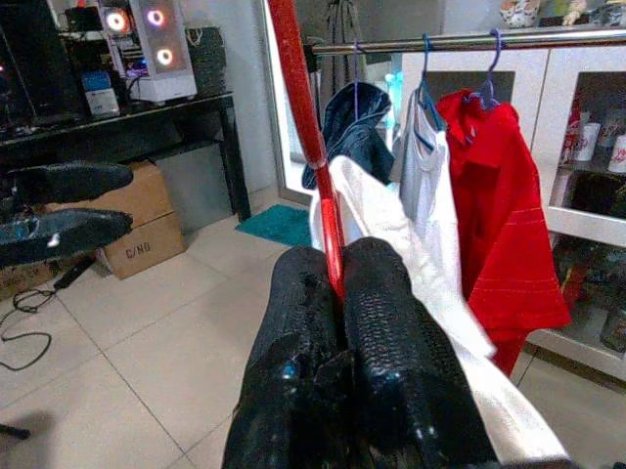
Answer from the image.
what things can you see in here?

there are clothes on hangers, a metal rail, a white cabinet with glass doors, a black desk with a computer, cardboard boxes, a teal mat and a black gripper with a red stick.

checking depth order, the spot at (x=588, y=341) or the red bar at (x=308, y=138) nearer the camera?

The red bar at (x=308, y=138).

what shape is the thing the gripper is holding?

long, thin and rod-like

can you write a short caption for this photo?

a black gripper reaches toward a rail of hanging clothes in a tiled room.

